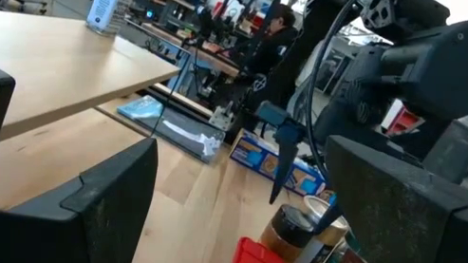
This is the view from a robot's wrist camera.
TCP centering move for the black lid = right: 7 cm / down: 18 cm
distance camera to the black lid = 32 cm
